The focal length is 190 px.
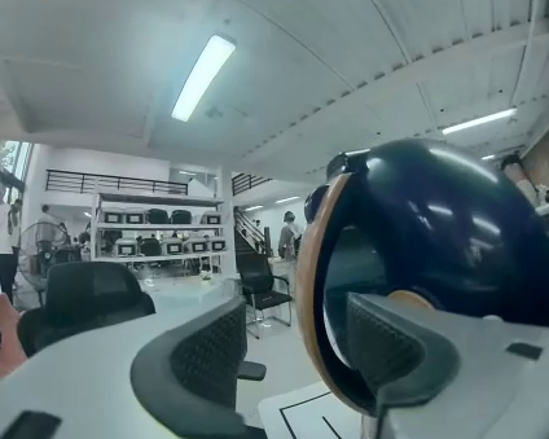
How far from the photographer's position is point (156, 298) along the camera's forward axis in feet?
6.373

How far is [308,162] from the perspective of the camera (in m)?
4.408

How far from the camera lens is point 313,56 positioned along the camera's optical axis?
151.6cm

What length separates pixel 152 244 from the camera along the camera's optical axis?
256.6cm

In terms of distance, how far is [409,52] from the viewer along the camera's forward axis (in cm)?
128.8

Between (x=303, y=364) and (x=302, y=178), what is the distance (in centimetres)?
427.1

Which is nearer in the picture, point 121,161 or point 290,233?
point 290,233

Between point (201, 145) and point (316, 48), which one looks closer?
point (316, 48)

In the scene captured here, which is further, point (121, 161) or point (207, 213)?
point (121, 161)

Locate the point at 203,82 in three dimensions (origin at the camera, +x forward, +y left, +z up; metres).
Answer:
(1.414, 0.634, 1.153)

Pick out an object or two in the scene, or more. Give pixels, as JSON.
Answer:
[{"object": "rice cooker lid", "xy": [444, 231]}]

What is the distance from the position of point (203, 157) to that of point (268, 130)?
136.3 cm

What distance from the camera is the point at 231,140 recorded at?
3214 mm

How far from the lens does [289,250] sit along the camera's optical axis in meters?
3.401

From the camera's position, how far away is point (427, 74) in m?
1.361

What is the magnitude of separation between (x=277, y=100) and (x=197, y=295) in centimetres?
245.0

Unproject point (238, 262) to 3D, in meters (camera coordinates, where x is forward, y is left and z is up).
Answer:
(2.604, 0.480, -0.572)

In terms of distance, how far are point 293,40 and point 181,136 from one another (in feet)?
7.542
